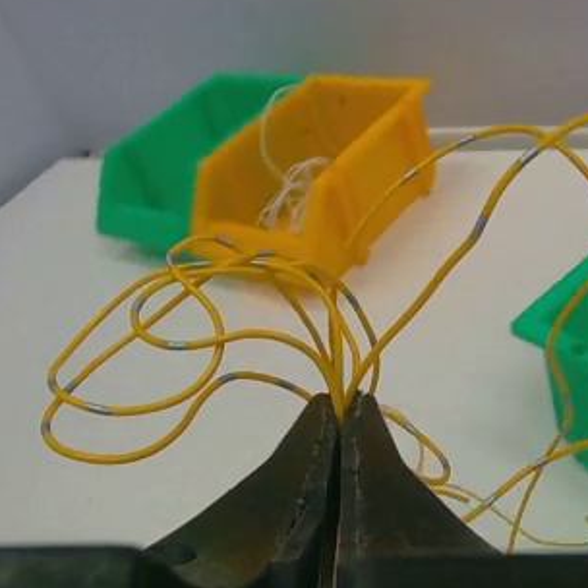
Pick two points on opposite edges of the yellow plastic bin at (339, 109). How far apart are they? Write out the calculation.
Actual size ≈ 17.5 cm
Edge pixels: (200, 169), (434, 180)
Apparent size = sqrt((434 - 200)^2 + (180 - 169)^2) = 234 px
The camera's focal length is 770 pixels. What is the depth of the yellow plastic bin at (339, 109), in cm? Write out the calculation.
Depth = focal length * actual size / apparent size = 770 * 17.5 / 234 = 57.6 cm
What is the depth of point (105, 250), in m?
0.664
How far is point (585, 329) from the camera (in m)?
0.359
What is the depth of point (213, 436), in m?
0.450
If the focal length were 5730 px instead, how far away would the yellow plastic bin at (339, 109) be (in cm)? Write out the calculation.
Depth = focal length * actual size / apparent size = 5730 * 17.5 / 234 = 428.5 cm
